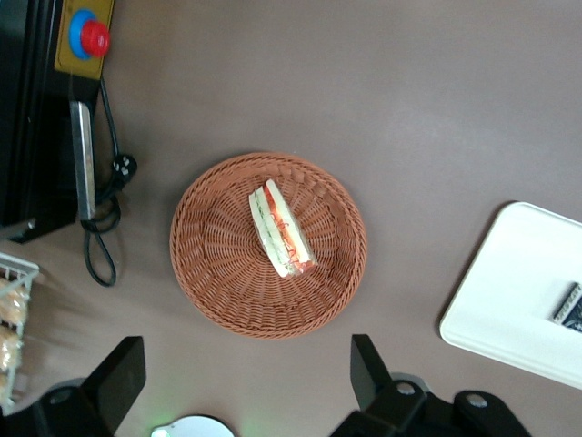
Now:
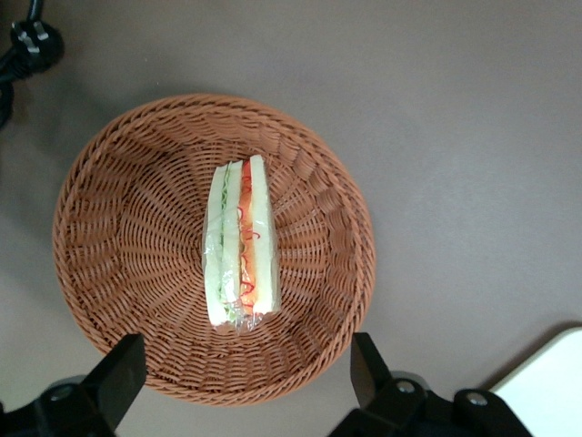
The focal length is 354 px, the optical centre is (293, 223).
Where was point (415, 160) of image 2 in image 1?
[362, 144]
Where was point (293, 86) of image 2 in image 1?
[273, 131]
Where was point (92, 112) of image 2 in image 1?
[164, 192]
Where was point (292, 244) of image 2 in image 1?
[309, 222]
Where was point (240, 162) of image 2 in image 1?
[261, 187]
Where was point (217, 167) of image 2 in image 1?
[249, 195]
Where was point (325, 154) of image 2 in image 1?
[306, 165]
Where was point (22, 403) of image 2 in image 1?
[186, 383]
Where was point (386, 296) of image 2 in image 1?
[380, 232]
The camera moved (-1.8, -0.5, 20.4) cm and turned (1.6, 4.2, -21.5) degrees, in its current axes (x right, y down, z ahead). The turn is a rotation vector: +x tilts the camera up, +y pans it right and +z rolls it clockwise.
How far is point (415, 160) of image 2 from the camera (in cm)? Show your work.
In image 1: (362, 144)
Lens distortion: small
Without the rotation = (362, 144) rotated by (-1.6, -4.2, 21.5) degrees = (357, 181)
Parallax in x = 357 - 415 = -58 px
Pixels from centre = 357 - 293 = 64 px
Depth = (focal length × move right - pixels from centre × move ahead) / parallax = (354 × (-1.8) - 64 × 20.4) / (-58) = (-637.2 - 1305.6) / (-58) = -1942.8 / (-58) = 33.5 cm
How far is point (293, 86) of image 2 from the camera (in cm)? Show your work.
In image 1: (273, 131)
Lens distortion: small
Without the rotation = (273, 131) rotated by (-1.6, -4.2, 21.5) degrees = (281, 135)
Parallax in y = 135 - 86 = 49 px
Pixels from centre = 135 - 223 = -88 px
Depth = (focal length × move down - pixels from centre × move ahead) / parallax = (354 × (-0.5) - (-88) × 20.4) / 49 = (-177 - (-1795.2)) / 49 = 1618.2 / 49 = 33.0 cm
